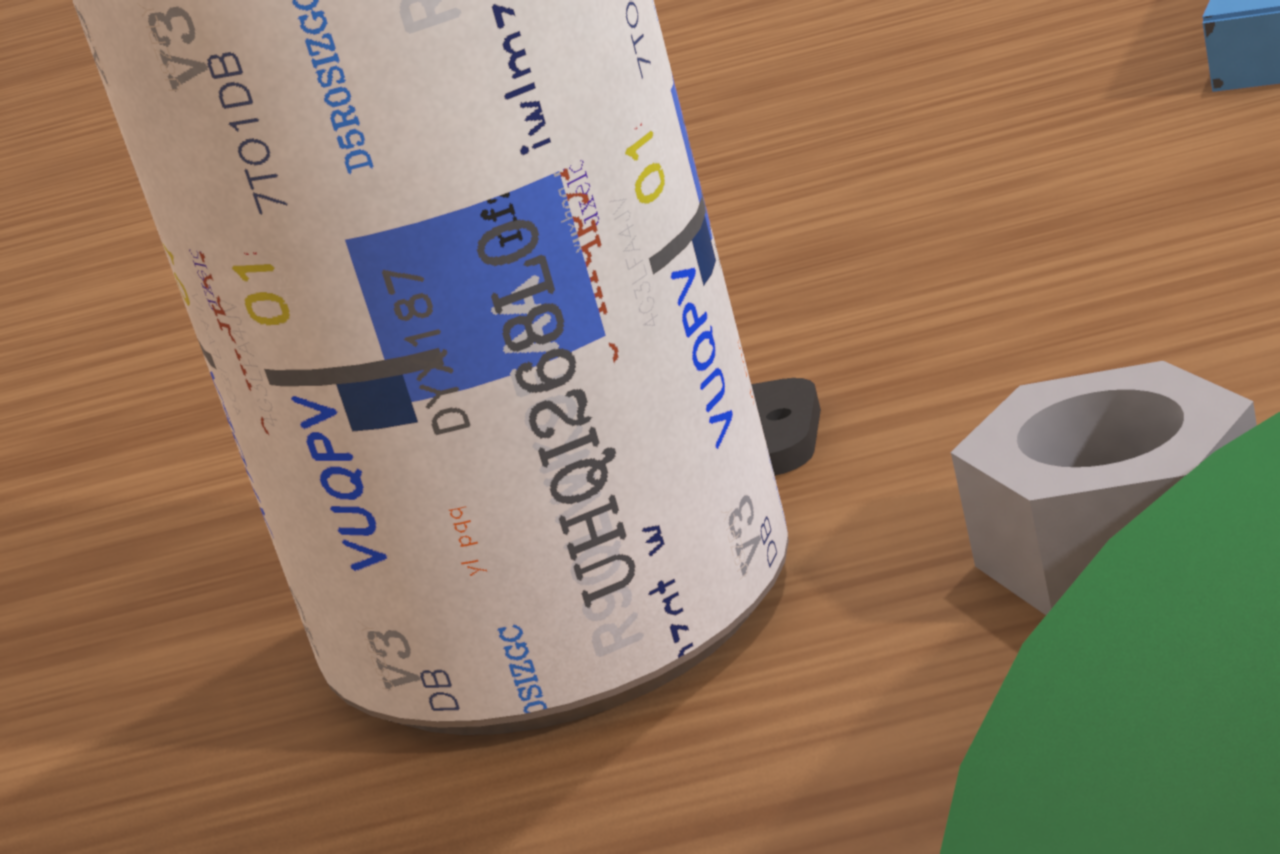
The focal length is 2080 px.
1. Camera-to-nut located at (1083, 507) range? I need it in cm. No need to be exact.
24 centimetres.
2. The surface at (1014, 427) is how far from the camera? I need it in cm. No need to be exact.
26 centimetres.
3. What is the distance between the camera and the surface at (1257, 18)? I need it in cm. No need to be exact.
40 centimetres.
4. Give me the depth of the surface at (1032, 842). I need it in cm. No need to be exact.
18 centimetres.
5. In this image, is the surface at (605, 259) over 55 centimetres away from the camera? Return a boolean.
False
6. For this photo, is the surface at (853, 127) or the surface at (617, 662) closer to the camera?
The surface at (617, 662).
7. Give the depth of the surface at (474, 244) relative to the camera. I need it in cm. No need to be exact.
23 centimetres.
